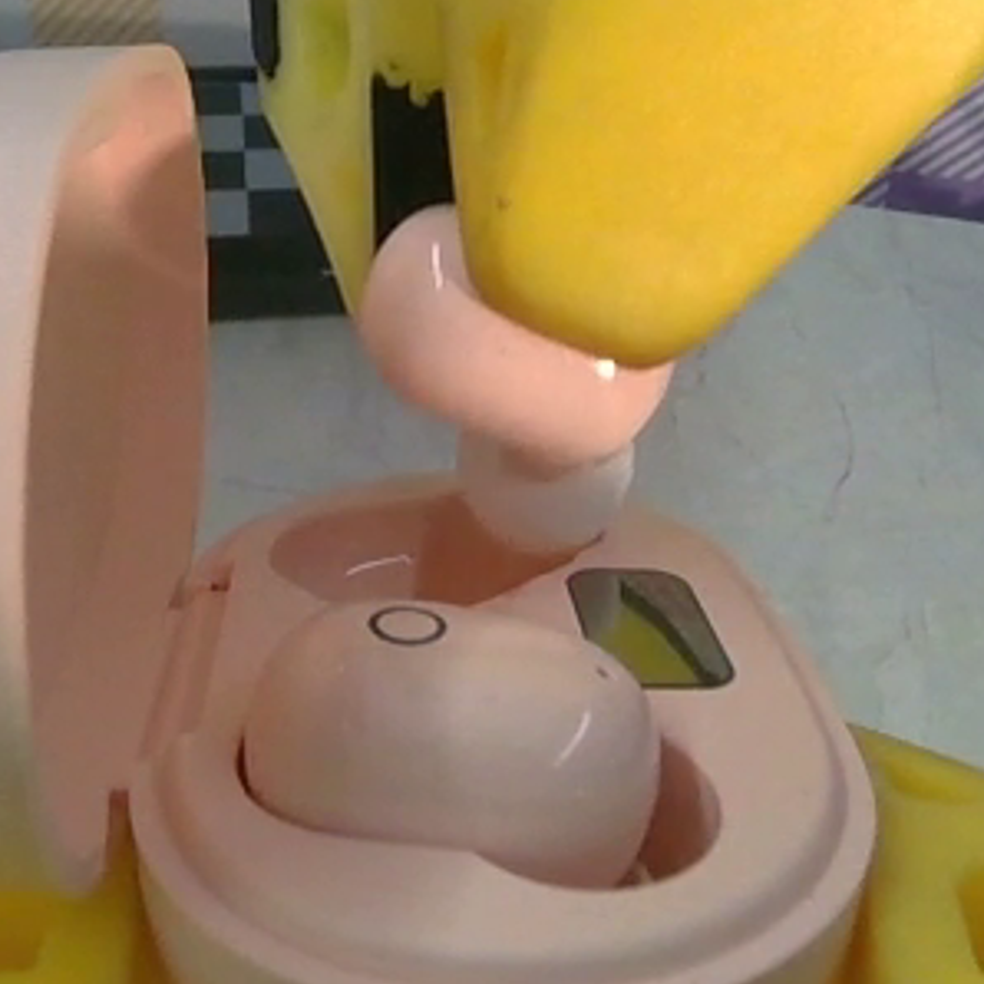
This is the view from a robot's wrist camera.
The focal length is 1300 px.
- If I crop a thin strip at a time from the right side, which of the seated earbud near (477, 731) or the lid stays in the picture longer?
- The lid
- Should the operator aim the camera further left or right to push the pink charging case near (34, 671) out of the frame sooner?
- Right
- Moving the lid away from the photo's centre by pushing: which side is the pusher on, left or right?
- Right
